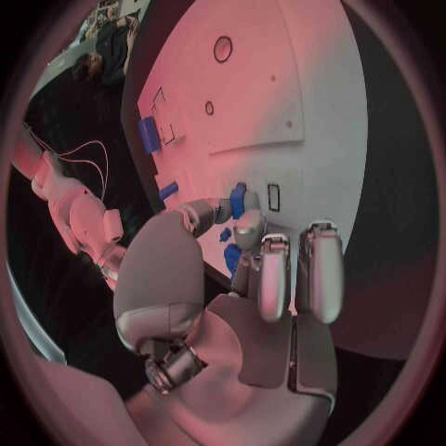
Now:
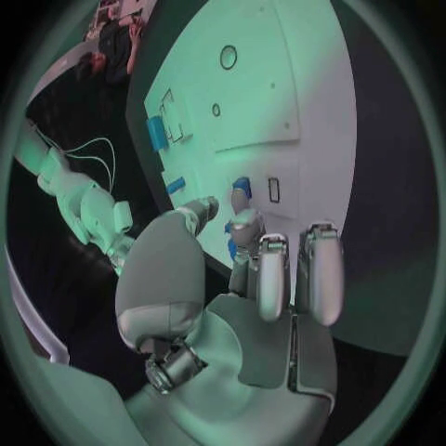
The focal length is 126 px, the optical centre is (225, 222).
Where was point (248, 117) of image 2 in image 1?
[245, 115]
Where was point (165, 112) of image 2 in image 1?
[157, 112]
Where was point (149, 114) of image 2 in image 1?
[142, 115]
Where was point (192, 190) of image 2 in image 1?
[186, 194]
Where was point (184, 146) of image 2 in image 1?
[177, 148]
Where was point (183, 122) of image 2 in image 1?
[175, 122]
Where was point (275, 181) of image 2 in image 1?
[275, 188]
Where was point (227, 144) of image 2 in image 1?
[221, 146]
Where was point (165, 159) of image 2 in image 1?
[158, 162]
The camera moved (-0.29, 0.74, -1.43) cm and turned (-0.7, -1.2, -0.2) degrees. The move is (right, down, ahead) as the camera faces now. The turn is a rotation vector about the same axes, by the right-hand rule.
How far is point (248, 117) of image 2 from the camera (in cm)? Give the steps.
Match in image 1: (245, 115)
Lens distortion: too large to triangulate
Estimated depth ≈ 11.0 cm
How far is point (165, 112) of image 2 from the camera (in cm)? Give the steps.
Match in image 1: (157, 112)
Lens distortion: too large to triangulate
Estimated depth ≈ 17.5 cm
